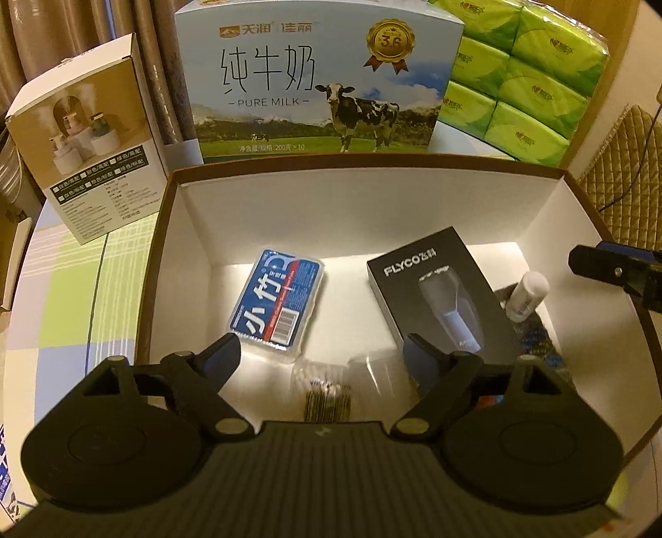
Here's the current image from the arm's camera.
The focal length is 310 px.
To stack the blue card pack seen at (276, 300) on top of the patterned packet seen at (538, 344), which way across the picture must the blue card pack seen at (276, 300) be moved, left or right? right
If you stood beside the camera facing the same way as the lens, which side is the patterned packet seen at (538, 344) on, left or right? right
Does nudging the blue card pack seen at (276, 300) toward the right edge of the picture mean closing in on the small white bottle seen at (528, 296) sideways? yes
